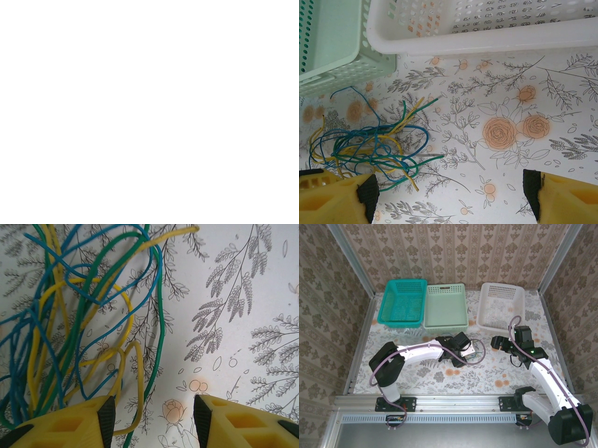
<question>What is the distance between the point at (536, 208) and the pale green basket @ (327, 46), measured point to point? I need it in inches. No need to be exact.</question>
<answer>19</answer>
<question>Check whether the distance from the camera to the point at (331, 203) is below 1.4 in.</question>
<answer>no</answer>
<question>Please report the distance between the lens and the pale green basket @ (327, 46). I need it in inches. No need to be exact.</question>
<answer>16</answer>
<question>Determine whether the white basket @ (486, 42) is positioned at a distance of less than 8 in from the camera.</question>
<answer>yes</answer>
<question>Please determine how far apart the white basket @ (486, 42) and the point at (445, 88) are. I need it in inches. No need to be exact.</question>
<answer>5</answer>
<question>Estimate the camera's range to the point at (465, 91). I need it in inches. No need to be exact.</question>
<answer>10</answer>
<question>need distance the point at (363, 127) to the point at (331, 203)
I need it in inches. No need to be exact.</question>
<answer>11</answer>
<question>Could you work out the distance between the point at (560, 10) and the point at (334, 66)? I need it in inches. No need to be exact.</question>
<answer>11</answer>
